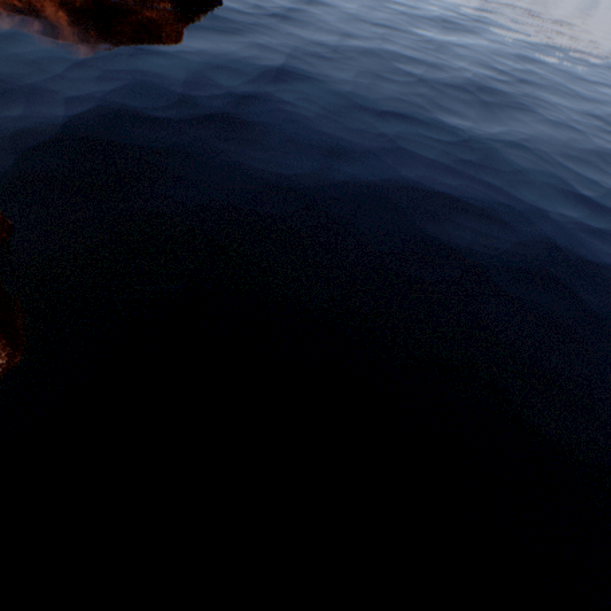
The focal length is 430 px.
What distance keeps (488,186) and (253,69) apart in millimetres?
14416

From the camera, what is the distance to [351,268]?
552 inches

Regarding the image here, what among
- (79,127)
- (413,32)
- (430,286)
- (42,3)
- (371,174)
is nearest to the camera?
(430,286)

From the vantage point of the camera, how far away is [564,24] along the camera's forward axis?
61.7 meters

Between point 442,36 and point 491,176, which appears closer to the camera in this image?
point 491,176

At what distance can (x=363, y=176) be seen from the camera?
61.0 ft

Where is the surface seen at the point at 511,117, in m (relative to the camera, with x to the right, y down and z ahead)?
(12.95, -11.96, 28.64)

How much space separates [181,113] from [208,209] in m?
7.19

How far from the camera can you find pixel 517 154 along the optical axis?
24.2m

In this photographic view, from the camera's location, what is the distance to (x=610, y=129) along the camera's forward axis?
3146cm

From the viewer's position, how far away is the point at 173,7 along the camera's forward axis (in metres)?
29.2

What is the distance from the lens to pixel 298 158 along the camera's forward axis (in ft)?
60.4

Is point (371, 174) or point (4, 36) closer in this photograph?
point (371, 174)

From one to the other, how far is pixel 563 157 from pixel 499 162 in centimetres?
541

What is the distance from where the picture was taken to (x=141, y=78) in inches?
805

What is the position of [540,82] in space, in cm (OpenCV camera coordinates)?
(1882, -1799, 3662)

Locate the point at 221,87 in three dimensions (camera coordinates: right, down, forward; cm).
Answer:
(-430, -1095, 2178)

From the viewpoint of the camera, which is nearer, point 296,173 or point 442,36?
point 296,173

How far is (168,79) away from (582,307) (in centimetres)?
2049

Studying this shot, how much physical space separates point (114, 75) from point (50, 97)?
383 centimetres

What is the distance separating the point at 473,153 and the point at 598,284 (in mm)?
9724

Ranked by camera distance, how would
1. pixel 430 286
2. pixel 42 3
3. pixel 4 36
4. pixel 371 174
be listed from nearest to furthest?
pixel 430 286 < pixel 371 174 < pixel 4 36 < pixel 42 3

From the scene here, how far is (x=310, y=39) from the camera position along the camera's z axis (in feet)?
102
